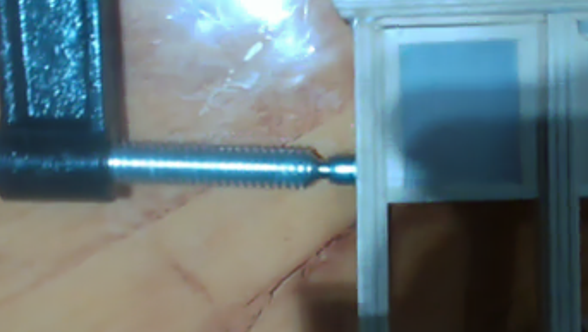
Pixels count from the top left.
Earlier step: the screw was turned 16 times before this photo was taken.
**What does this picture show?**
A black clamp-like tool with a shiny threaded metal screw reaches toward a pale window-like frame, over a tan surface with darker streaks.

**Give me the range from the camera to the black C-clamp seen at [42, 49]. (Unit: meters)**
0.268 m

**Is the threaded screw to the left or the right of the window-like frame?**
The screw is to the left of the frame.

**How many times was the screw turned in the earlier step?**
The screw was turned 16 times.

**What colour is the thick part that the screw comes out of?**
It is black.

